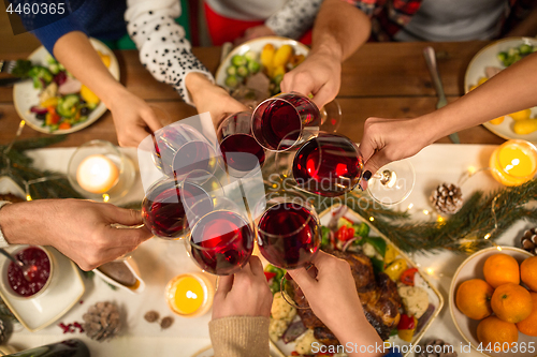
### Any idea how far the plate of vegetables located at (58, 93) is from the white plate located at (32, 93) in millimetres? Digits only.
55

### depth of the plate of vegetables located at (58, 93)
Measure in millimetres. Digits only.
855

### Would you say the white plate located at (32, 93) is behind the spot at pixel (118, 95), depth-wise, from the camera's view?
yep

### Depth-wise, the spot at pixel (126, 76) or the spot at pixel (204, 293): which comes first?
spot at pixel (204, 293)

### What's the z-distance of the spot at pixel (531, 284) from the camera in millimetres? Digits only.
657

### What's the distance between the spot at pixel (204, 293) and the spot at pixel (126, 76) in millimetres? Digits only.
525

